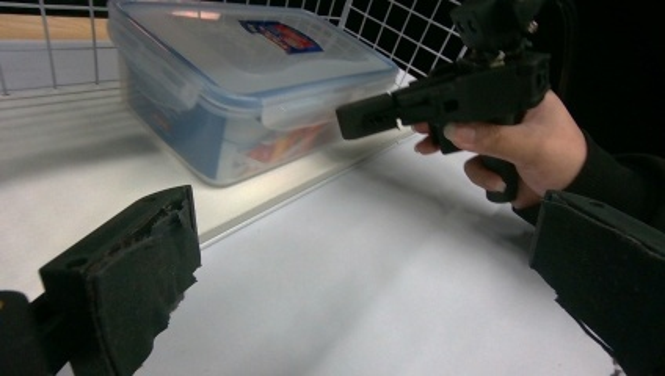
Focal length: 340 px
pixel 664,173 camera range - 259 millimetres
depth of pixel 236,19 - 251 millimetres
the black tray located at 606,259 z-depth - No black tray in view
